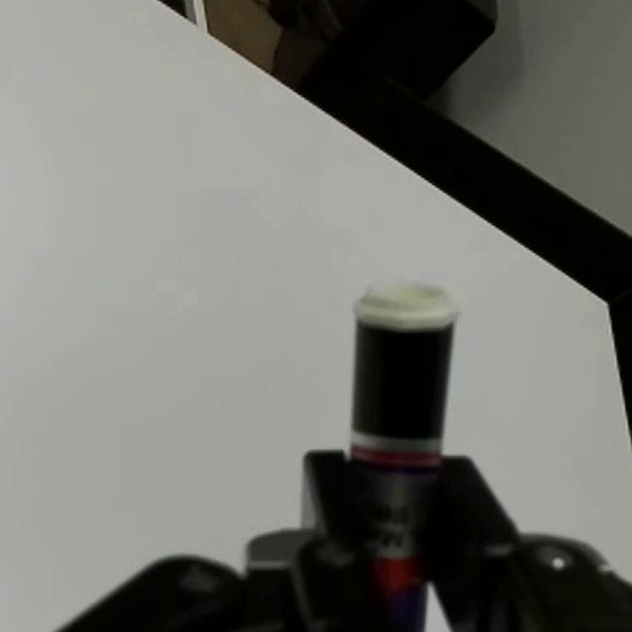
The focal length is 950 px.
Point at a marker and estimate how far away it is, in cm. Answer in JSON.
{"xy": [406, 312], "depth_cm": 15.3}
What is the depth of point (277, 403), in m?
0.517
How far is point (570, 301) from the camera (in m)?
0.776
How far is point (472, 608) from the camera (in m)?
0.143
